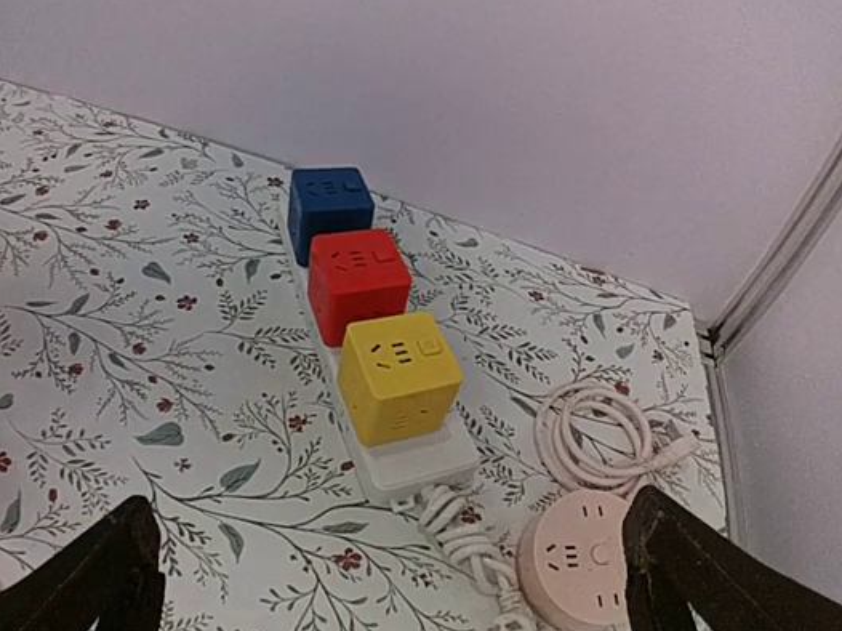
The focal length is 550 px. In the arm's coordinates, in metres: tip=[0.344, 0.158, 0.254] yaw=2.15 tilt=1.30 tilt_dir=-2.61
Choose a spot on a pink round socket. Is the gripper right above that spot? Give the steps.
Pink round socket: pixel (588, 559)
Spot straight below the gripper: below the picture
Offset right in the picture ≈ 0.173 m
Offset up in the picture ≈ 0.060 m
Picture right, in the arm's axes = (cos(yaw), sin(yaw)) = (cos(2.15), sin(2.15)) = (-0.547, 0.837)
Picture up, in the arm's axes = (-sin(yaw), cos(yaw)) = (-0.837, -0.547)
Move = offset right * picture right + offset up * picture up = 0.173 * (-0.547, 0.837) + 0.060 * (-0.837, -0.547) = (-0.145, 0.112) m
New position = tip + move = (0.344, 0.158) + (-0.145, 0.112) = (0.199, 0.270) m
Length of the move = sqrt((-0.145)^2 + 0.112^2) = 0.183 m
Lined up (within 0.02 m)? 0.183 >= 0.02, so no
